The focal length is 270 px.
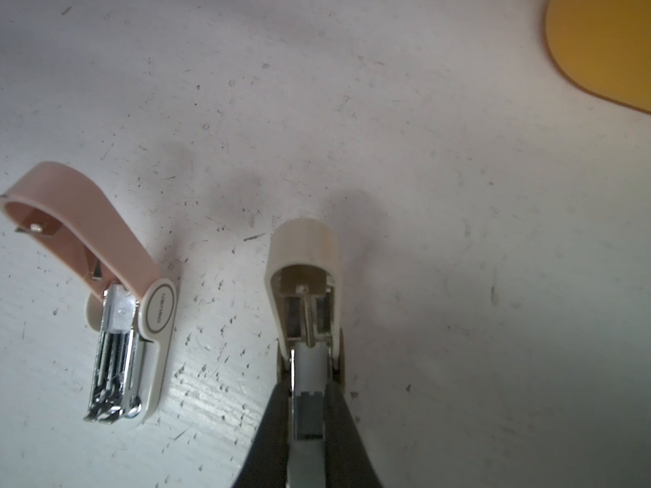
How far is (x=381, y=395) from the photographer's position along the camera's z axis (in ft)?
0.430

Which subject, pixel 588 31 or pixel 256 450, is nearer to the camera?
pixel 256 450

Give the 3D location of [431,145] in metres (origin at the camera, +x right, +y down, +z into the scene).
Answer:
(0.056, -0.050, 0.150)

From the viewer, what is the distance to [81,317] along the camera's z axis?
0.437ft

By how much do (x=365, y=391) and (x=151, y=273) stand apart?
109mm

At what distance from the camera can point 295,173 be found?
147 mm

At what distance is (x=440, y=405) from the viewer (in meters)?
0.131

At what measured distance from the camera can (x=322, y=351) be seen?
111 mm

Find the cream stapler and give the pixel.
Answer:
(304,249)

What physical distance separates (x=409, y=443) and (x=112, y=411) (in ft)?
0.428

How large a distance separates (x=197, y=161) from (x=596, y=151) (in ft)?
0.691

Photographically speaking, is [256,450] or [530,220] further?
[530,220]

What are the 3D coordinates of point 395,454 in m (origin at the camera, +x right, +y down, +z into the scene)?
(0.031, 0.089, 0.127)

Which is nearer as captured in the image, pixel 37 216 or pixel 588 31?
pixel 37 216

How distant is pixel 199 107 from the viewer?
15.2 cm

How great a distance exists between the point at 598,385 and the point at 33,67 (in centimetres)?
34.5

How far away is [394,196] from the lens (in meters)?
0.146

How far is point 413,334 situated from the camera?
135 mm
